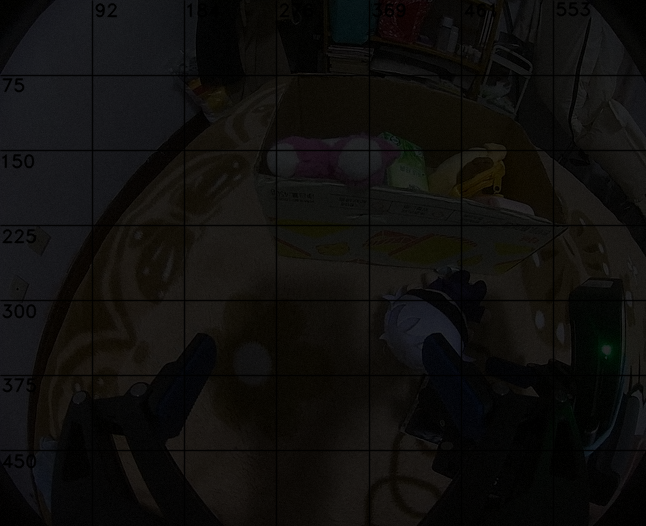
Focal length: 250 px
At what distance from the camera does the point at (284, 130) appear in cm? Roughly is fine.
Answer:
18
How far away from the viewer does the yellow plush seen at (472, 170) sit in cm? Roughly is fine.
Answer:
19
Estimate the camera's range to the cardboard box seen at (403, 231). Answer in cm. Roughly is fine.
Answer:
17
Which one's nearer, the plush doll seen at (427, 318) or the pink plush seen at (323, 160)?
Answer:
pink plush
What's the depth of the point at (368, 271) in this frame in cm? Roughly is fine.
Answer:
23
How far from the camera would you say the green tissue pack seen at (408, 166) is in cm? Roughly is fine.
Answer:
22
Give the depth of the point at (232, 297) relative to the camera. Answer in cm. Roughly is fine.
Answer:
21
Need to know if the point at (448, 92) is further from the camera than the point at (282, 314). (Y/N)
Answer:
Y
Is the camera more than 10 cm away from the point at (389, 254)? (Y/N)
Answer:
Y
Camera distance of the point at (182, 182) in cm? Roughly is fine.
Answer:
29
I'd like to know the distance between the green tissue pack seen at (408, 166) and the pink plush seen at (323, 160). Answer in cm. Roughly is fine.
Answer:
13
